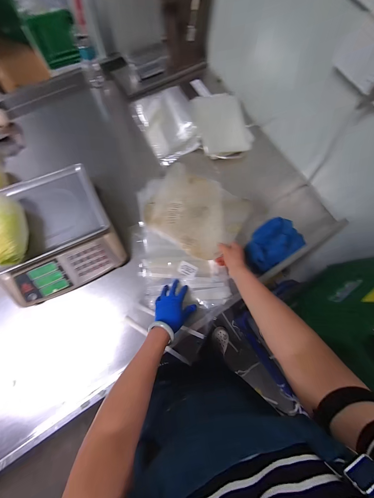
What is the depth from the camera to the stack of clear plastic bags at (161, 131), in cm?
72.2
